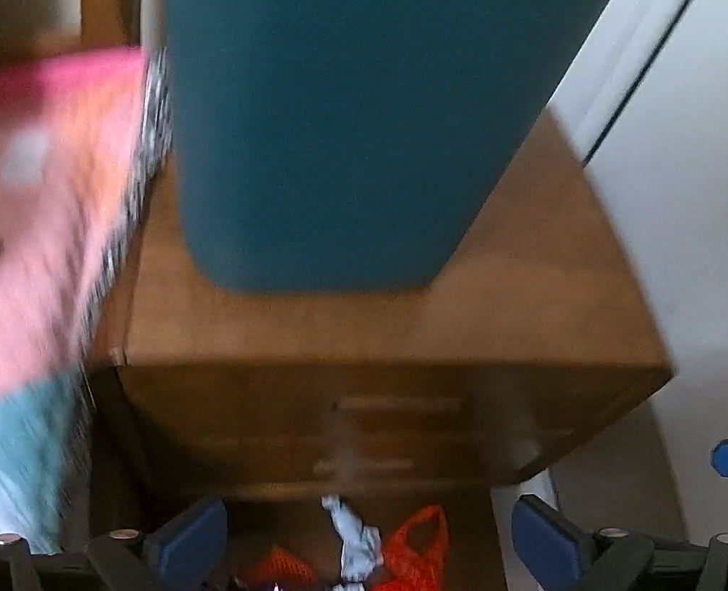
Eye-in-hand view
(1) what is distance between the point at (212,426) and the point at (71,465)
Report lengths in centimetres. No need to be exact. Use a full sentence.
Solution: The point at (212,426) and the point at (71,465) sit about 14 cm from each other.
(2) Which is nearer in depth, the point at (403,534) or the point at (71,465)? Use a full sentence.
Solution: Of the point at (403,534) and the point at (71,465), the one in front from the camera's view is the point at (71,465).
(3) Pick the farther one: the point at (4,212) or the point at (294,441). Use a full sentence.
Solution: Between the point at (294,441) and the point at (4,212), the one that lies farther from the camera is the point at (294,441).
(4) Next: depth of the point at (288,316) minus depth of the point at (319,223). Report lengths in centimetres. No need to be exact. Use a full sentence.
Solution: The additional distance from the camera to the point at (288,316), beyond the point at (319,223), is 6 cm.
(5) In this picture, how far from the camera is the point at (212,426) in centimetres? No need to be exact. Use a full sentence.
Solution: In this image, the depth of the point at (212,426) is roughly 43 cm.
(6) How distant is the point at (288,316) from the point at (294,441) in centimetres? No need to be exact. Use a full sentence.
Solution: Measured point to point, the point at (294,441) and the point at (288,316) are 17 cm apart.
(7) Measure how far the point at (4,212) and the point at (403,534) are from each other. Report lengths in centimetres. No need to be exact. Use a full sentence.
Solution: The direct distance between the point at (4,212) and the point at (403,534) works out to 66 cm.
